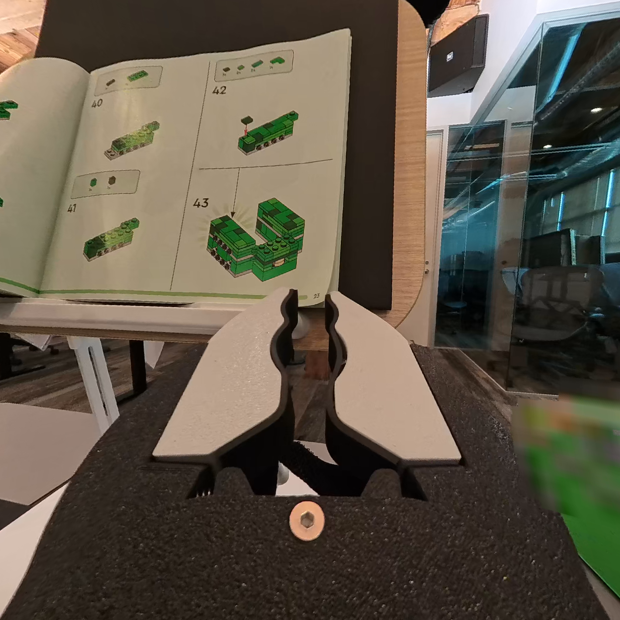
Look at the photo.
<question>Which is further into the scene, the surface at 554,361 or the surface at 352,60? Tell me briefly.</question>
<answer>The farther one is the surface at 554,361.</answer>
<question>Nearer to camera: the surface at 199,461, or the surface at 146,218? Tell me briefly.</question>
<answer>The surface at 199,461 is closer.</answer>
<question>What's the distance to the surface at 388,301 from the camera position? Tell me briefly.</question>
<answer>The surface at 388,301 sits about 0.15 meters away.</answer>
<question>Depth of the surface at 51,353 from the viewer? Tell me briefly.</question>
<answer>Depth: 3.21 meters.</answer>
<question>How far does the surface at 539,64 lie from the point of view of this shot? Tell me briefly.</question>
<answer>Maybe 2.39 meters.</answer>
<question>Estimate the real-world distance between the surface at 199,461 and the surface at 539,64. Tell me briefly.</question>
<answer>Best guess: 3.56 meters.</answer>
